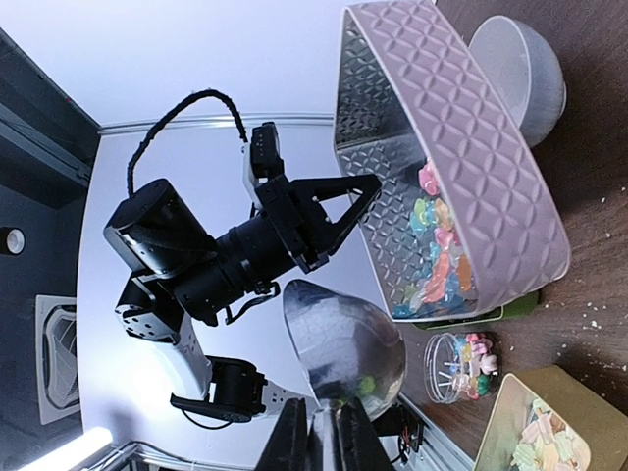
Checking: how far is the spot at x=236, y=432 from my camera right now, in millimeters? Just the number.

783

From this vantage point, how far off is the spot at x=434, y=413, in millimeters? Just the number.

473

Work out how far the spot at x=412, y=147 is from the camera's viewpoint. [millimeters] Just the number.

274

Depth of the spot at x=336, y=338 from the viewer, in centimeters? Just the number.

11.4

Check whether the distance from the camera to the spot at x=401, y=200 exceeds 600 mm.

nope

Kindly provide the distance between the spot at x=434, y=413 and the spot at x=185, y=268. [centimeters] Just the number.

46.0

